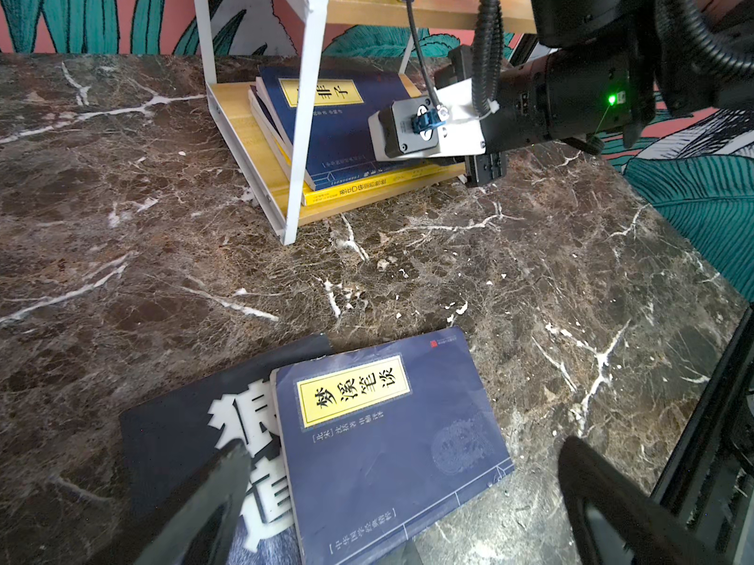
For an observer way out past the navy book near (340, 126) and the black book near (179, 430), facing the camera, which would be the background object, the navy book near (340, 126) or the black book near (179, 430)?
the black book
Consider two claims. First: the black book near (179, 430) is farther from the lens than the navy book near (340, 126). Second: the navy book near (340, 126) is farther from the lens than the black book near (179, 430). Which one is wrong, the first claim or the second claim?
the first claim
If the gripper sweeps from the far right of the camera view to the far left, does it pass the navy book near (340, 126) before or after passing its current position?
after
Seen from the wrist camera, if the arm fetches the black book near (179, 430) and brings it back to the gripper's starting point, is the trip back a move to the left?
no
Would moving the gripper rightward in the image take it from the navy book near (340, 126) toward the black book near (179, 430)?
no
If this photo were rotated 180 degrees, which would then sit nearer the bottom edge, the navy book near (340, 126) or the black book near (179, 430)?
the navy book
